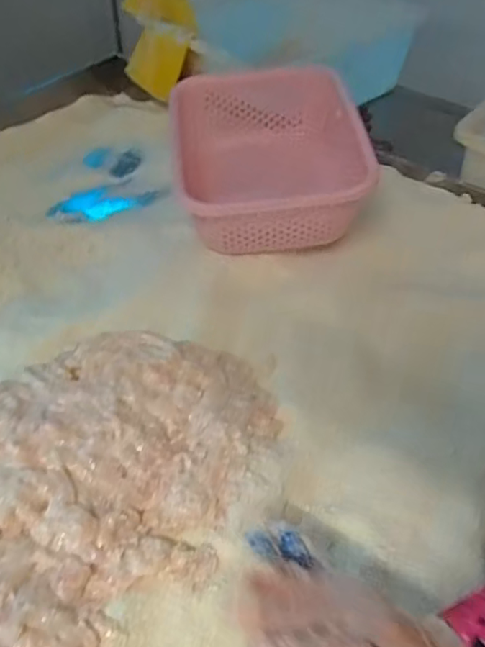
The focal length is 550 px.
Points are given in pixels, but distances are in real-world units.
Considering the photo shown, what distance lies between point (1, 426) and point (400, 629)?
0.392m

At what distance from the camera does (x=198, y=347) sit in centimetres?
65.0

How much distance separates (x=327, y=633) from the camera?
26.5 centimetres

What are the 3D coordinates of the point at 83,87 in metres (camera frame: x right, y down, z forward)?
(-0.337, -0.487, 1.262)

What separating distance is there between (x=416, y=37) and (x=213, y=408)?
1.081 metres

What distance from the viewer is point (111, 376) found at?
0.566 m

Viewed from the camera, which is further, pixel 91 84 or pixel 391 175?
pixel 91 84

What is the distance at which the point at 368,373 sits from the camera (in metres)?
0.677

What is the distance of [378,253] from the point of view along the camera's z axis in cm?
82.5

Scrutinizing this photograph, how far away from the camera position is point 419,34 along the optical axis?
1.278m

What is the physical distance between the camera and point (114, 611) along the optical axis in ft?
1.406

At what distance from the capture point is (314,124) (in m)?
0.924

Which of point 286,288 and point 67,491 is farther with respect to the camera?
point 286,288

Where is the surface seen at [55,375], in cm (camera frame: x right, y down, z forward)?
(-19.1, 5.6, 56.7)

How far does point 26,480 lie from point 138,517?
0.103m

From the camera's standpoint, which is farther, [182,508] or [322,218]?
[322,218]

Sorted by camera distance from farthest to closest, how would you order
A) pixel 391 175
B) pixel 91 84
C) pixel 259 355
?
pixel 91 84 → pixel 391 175 → pixel 259 355

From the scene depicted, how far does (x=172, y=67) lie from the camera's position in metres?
1.147

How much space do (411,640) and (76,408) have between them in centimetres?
36.6

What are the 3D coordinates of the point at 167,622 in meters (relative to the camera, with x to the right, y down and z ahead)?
(-0.063, 0.251, 0.433)

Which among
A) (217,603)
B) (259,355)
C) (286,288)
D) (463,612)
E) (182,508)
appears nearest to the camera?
(463,612)

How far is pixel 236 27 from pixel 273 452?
1244 mm

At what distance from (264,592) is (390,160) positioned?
810 mm
